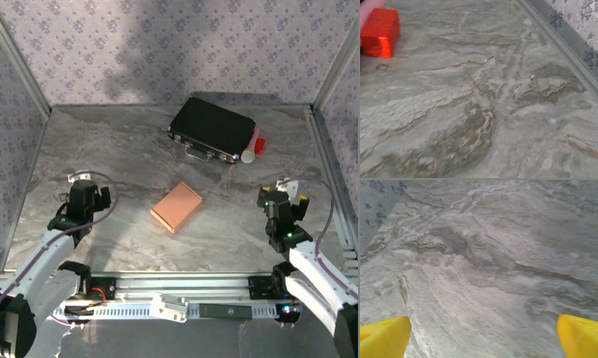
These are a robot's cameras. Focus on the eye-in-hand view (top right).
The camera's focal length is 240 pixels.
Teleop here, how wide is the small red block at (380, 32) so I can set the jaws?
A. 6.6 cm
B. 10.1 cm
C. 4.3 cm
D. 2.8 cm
C
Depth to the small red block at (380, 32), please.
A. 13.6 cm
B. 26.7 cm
B
